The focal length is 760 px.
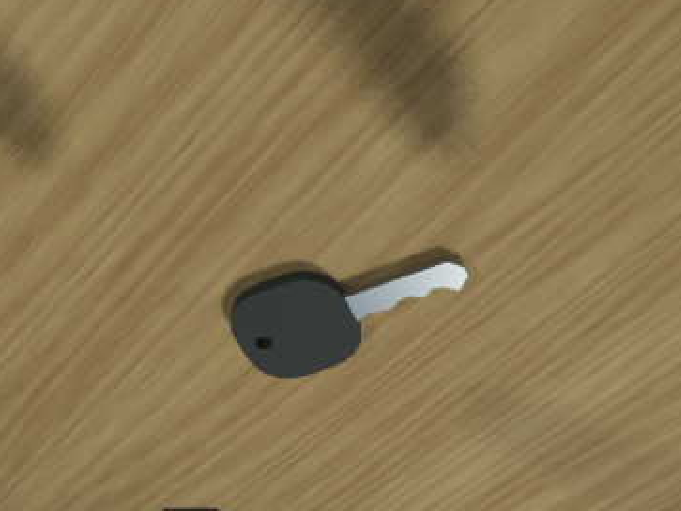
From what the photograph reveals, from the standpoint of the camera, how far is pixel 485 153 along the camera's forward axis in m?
0.151

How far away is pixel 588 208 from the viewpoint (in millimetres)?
160

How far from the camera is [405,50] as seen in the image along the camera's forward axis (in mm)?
138

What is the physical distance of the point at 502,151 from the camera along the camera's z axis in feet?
0.496

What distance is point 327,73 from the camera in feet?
0.460

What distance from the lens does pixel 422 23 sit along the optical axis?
0.444ft

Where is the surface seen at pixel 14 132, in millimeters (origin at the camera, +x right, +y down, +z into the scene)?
(-62, -24, 145)

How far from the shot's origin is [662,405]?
0.197 metres

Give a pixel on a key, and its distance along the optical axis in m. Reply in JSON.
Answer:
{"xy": [323, 315], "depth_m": 0.170}

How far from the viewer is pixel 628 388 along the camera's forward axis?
0.632ft

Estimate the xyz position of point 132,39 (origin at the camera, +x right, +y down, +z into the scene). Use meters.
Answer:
(-0.037, -0.038, 0.135)
